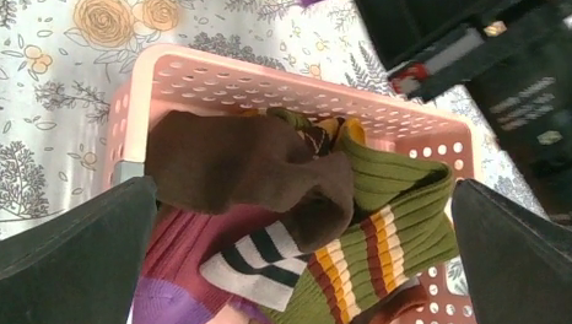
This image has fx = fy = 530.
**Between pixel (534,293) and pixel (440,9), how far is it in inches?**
7.0

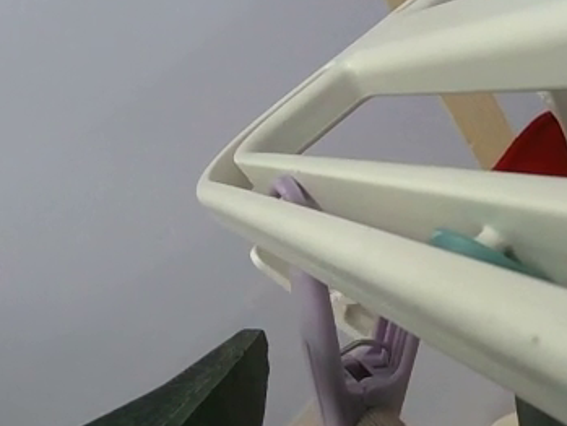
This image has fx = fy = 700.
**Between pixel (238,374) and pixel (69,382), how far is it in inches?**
26.1

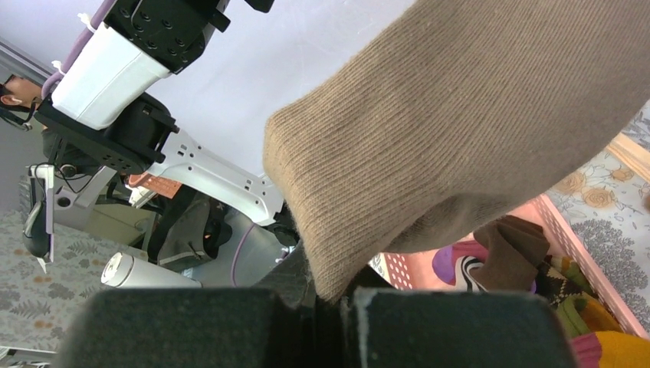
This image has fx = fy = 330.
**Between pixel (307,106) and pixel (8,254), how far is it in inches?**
94.3

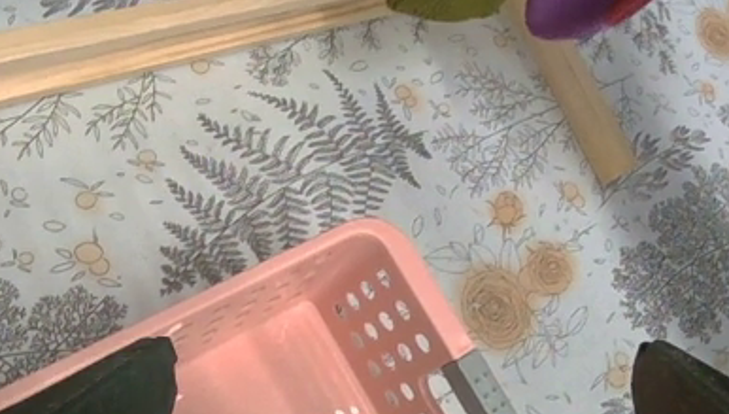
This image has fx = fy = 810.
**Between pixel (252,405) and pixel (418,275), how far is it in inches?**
3.9

